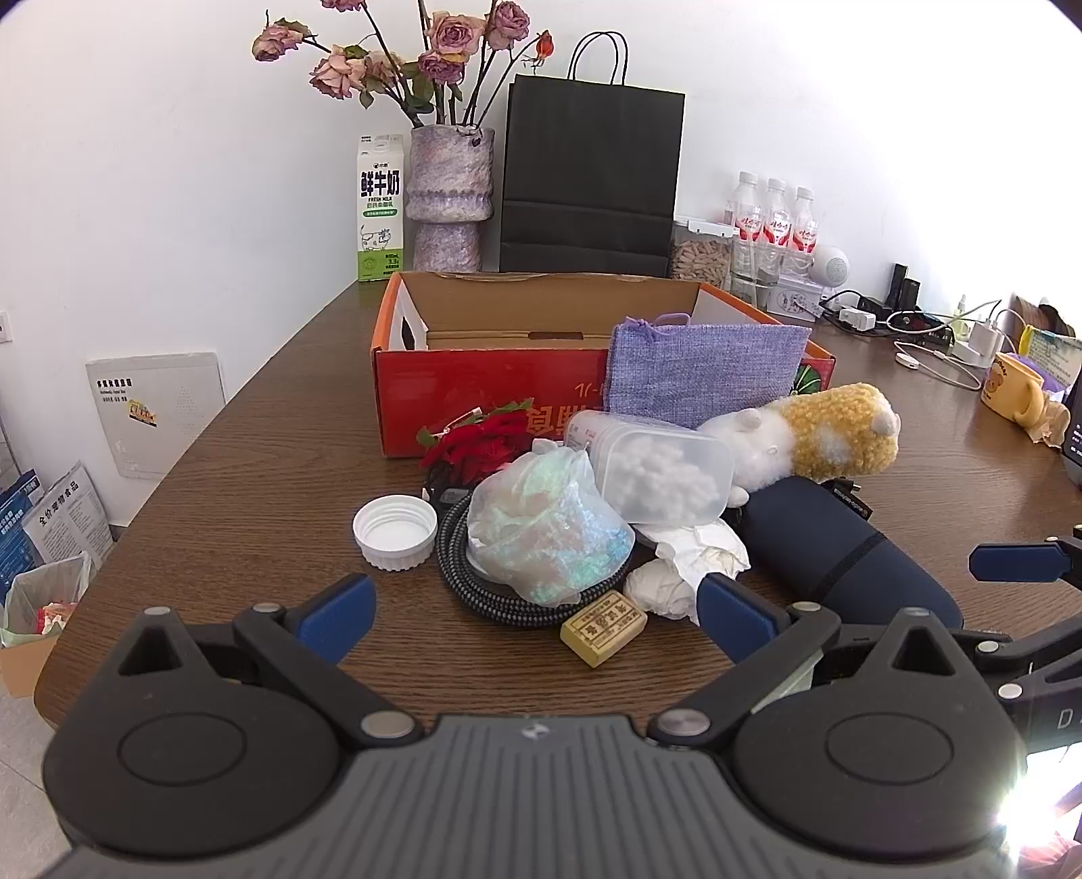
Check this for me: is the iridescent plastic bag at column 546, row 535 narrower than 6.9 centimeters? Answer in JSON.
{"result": true}

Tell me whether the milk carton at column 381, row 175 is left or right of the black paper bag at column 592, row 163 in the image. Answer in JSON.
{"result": "left"}

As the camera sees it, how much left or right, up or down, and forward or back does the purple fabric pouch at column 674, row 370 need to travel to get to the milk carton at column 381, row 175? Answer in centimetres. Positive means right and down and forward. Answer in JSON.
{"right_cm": -31.3, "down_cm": -36.3, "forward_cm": 35.5}

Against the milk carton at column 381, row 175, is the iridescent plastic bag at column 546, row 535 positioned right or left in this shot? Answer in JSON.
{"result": "right"}

